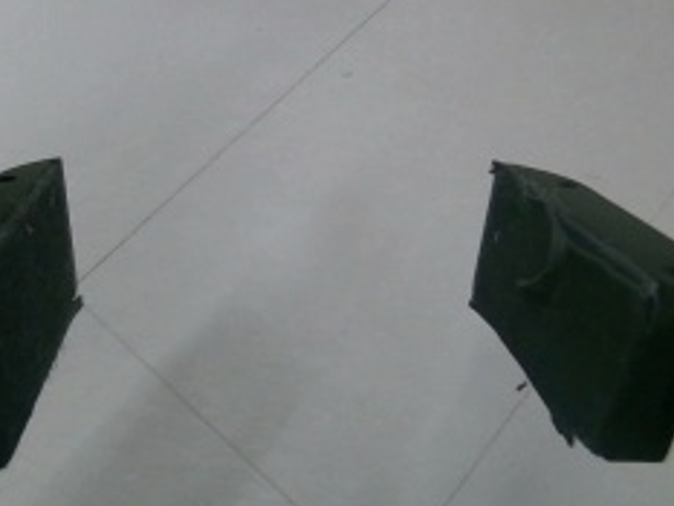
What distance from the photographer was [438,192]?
0.163 meters

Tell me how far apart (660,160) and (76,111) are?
0.152m

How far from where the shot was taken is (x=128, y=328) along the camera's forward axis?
13.8cm

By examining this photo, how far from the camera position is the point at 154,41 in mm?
175

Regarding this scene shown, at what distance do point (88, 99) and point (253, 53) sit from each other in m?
0.048

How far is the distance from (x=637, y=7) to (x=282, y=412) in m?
0.156

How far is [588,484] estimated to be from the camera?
13.6cm

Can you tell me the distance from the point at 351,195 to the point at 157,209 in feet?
0.159

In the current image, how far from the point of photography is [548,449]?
138 mm

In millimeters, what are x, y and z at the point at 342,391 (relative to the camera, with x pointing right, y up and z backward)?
(1, -30, -138)

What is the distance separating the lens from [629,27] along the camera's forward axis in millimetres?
193

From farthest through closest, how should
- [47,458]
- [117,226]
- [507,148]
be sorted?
[507,148] → [117,226] → [47,458]

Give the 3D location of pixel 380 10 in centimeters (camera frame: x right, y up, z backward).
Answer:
(1.2, 7.1, -18.8)

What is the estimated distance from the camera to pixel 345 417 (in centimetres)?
13.6

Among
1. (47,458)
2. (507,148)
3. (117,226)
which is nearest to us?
(47,458)

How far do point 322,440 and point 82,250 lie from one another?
0.237 ft

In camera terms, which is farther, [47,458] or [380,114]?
[380,114]

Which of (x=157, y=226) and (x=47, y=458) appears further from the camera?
(x=157, y=226)

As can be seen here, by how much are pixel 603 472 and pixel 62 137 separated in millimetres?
149

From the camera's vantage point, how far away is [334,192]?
0.160m

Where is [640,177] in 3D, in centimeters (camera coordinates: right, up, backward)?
(7.4, 1.9, -17.0)

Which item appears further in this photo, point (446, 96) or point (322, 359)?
point (446, 96)

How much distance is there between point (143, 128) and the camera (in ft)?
0.531
